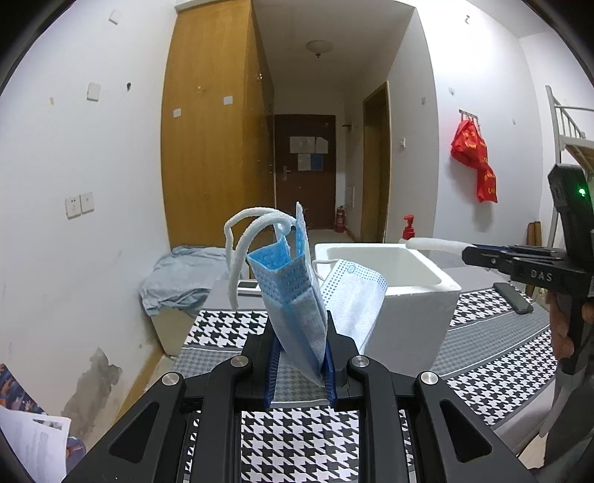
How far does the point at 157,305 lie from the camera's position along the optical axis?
101.8 centimetres

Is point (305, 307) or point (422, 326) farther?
point (422, 326)

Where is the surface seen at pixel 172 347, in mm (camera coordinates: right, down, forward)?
(-770, 540, 1166)

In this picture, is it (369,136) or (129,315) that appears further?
(369,136)

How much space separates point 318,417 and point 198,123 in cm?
157.3

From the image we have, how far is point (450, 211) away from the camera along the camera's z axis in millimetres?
1328

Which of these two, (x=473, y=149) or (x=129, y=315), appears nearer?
(x=129, y=315)

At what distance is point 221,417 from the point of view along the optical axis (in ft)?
0.165

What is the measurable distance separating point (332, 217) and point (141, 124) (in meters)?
3.454

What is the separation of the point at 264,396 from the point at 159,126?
5.558 feet

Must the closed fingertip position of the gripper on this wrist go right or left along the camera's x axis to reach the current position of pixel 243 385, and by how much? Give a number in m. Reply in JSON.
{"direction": "left", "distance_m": 0.019}

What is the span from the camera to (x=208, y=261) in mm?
1314

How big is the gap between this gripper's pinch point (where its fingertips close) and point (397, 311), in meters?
0.148

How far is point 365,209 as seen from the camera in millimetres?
2892

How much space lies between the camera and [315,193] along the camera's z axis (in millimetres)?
3872

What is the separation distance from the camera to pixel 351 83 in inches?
108.56

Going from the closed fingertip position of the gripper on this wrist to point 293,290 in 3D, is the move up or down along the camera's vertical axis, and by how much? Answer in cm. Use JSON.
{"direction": "up", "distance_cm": 2.5}

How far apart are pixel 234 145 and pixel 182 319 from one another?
106.4cm

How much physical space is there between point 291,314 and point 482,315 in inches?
22.10

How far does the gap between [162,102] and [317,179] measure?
2.995m

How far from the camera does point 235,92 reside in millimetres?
1120

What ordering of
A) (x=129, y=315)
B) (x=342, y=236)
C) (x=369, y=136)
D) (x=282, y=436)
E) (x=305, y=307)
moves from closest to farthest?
1. (x=305, y=307)
2. (x=282, y=436)
3. (x=129, y=315)
4. (x=369, y=136)
5. (x=342, y=236)

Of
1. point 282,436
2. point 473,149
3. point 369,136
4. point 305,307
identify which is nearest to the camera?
point 305,307

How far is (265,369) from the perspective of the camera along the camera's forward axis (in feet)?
0.249

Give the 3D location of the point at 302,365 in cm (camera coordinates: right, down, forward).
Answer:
(0.1, 4.1, 8.2)

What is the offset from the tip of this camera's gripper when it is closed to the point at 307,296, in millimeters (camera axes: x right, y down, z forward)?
(3, -23, -62)

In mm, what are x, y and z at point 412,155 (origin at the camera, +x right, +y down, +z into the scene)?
(916, -825, 1542)
